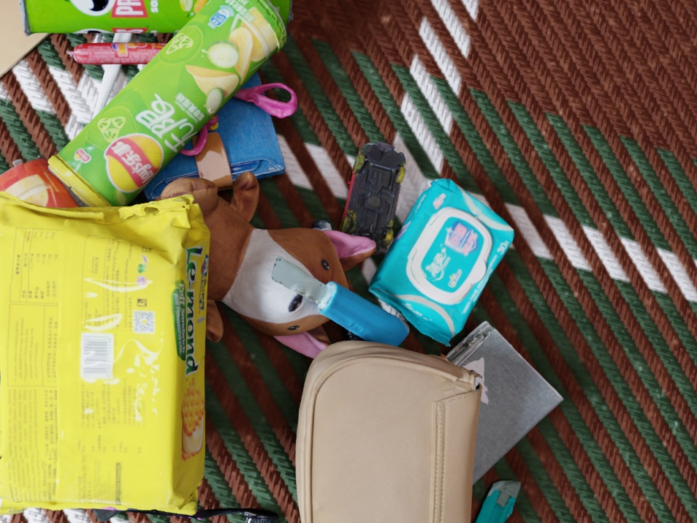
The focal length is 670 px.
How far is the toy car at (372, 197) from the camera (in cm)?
63.0
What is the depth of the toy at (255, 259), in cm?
56.4
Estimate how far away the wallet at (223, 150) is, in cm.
61.4
